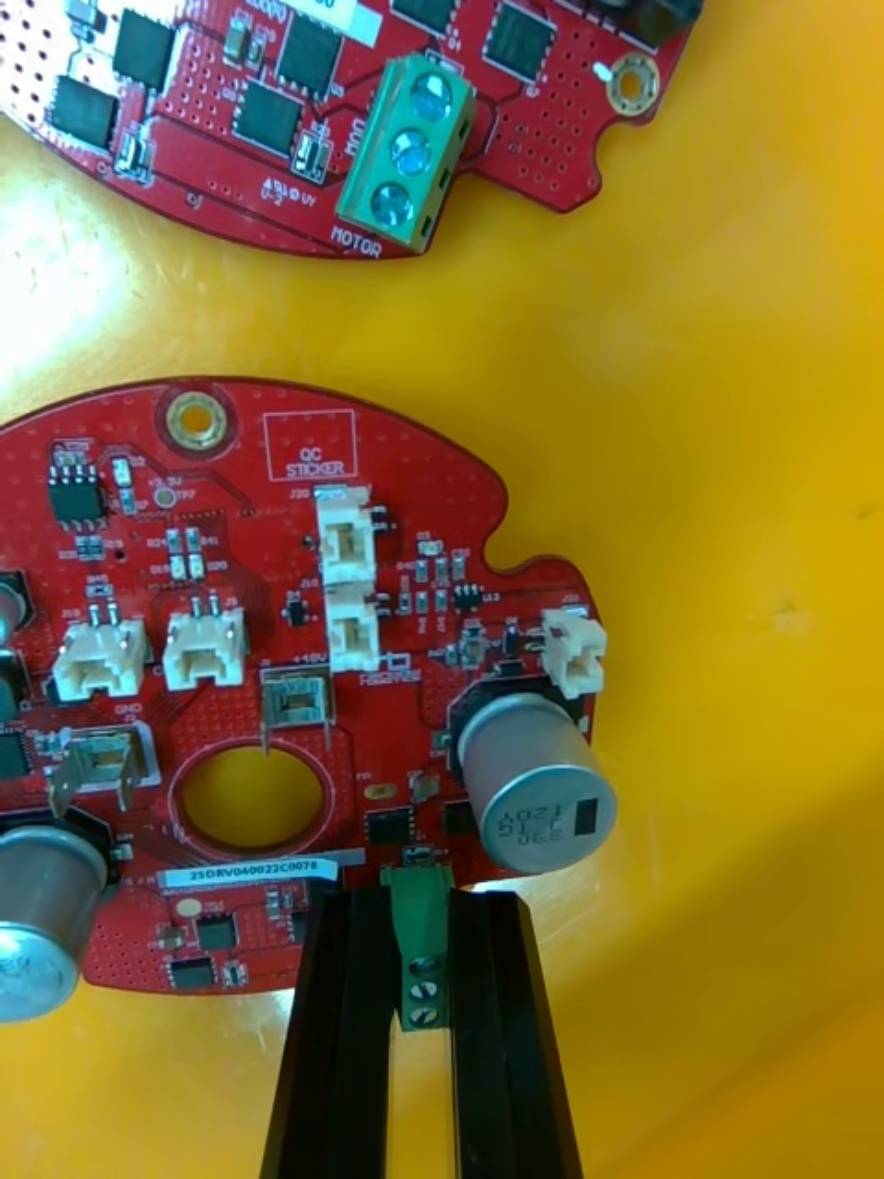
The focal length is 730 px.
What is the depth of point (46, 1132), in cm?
11.3
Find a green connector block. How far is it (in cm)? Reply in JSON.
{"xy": [418, 124], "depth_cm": 6.8}
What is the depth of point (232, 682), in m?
0.084
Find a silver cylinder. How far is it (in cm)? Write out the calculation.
Pixel: (529, 780)
Opposite edges: (488, 706), (572, 863)
Apparent size = √((572 − 488)² + (863 − 706)²) = 178 px
Physical size ≈ 2.2 cm
Distance = focal length × physical size / apparent size = 730 × 2.2 / 178 = 9.0 cm
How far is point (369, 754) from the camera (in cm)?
9.6
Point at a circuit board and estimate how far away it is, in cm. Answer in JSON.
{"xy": [271, 124], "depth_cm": 7.8}
